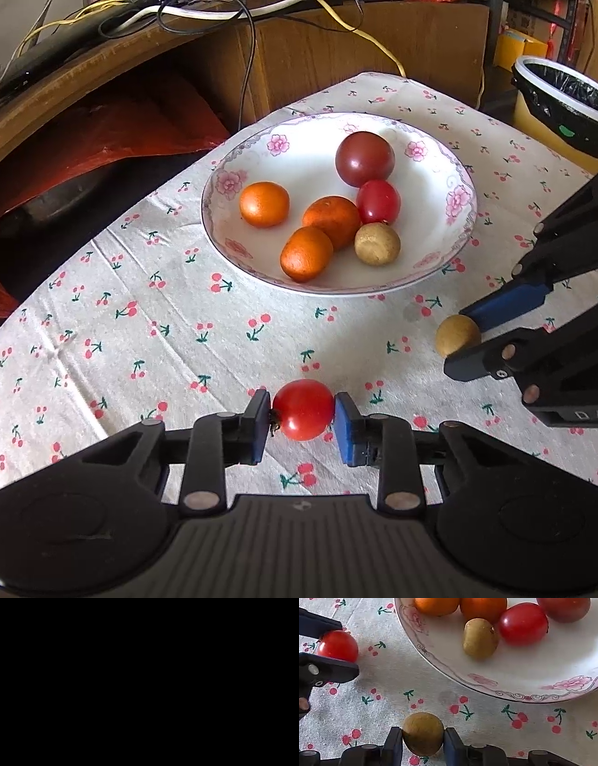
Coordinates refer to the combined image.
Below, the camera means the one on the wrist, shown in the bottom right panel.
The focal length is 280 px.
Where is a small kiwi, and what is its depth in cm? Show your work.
Location: (423, 734)
Edges: (423, 712), (423, 757)
Span in the image = 757 − 712 = 45 px
Physical span ≈ 2.4 cm
Distance from the camera = focal length × physical span ÷ span in the image = 280 × 2.4 ÷ 45 = 14.9 cm
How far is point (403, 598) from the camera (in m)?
0.186
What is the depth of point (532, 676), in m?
0.170
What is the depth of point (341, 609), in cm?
22.5
